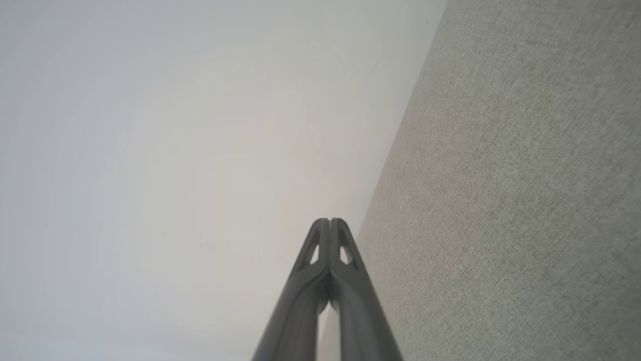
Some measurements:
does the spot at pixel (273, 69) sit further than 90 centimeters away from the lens Nope.
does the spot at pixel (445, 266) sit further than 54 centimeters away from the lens Nope.
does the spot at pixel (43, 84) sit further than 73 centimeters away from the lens Nope.
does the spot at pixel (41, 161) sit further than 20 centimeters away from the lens Yep.
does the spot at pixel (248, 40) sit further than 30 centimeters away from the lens Yep.
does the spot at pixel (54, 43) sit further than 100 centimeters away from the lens Nope.
